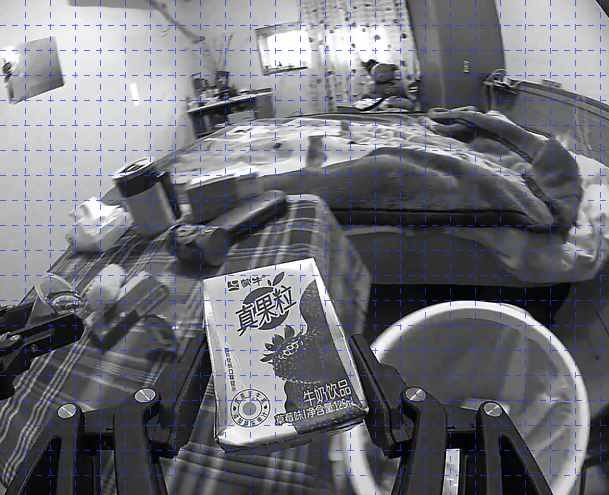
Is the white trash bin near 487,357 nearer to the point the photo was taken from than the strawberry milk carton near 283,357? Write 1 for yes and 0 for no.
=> 0
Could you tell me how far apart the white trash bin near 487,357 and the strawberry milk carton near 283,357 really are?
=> Roughly 27.3 cm
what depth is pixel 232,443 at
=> Roughly 7.1 cm
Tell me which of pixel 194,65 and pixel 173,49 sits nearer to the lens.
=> Pixel 173,49
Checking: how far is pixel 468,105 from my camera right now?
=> Roughly 153.4 cm
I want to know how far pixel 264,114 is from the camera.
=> Roughly 240.4 cm
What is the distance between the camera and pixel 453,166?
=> Roughly 60.7 cm
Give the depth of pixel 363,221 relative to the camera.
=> Roughly 63.7 cm
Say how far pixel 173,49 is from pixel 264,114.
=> Roughly 112.7 cm
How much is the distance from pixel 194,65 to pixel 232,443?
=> Roughly 312.6 cm
